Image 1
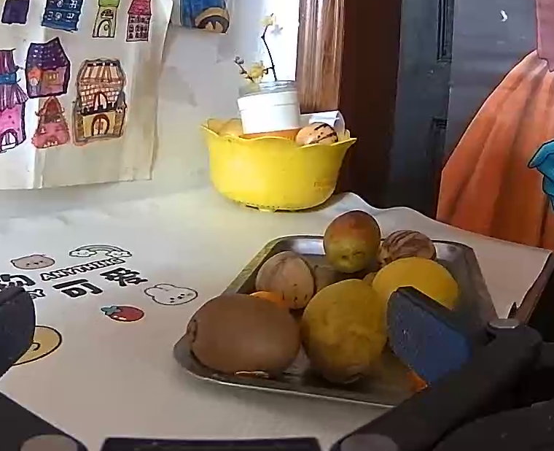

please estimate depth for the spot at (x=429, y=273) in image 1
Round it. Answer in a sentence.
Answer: Looking through the camera, the spot at (x=429, y=273) in image 1 is about 36 cm away.
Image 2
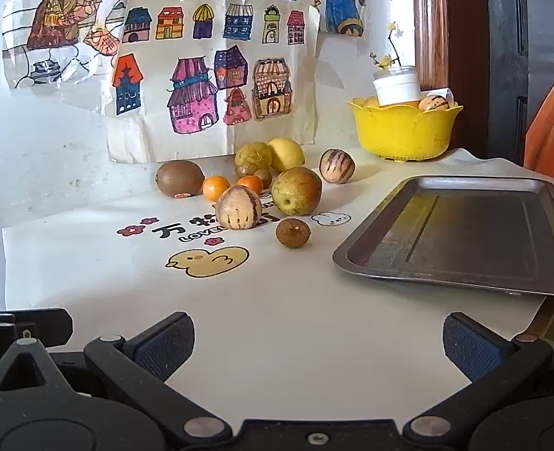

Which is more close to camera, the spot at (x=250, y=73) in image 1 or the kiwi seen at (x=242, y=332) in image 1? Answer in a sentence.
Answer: Out of the spot at (x=250, y=73) in image 1 and the kiwi seen at (x=242, y=332) in image 1, closest to the camera is the kiwi seen at (x=242, y=332) in image 1.
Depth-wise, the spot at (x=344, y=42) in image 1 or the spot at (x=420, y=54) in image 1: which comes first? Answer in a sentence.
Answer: For the spot at (x=344, y=42) in image 1 versus the spot at (x=420, y=54) in image 1, closer to the camera is the spot at (x=344, y=42) in image 1.
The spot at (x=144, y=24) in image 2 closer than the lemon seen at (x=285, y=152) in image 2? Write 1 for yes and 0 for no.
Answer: 1
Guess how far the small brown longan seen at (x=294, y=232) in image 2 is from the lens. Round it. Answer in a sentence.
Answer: The camera is separated from the small brown longan seen at (x=294, y=232) in image 2 by 33 cm.
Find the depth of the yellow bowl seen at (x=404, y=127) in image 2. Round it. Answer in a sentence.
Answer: Looking through the camera, the yellow bowl seen at (x=404, y=127) in image 2 is about 58 cm away.
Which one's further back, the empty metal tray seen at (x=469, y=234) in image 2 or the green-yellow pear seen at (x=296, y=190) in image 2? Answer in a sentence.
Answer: Of the empty metal tray seen at (x=469, y=234) in image 2 and the green-yellow pear seen at (x=296, y=190) in image 2, the one with the larger depth is the green-yellow pear.
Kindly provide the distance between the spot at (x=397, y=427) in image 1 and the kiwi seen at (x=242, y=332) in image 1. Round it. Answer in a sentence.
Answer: The 3D distance between the spot at (x=397, y=427) in image 1 and the kiwi seen at (x=242, y=332) in image 1 comes to 23 cm.
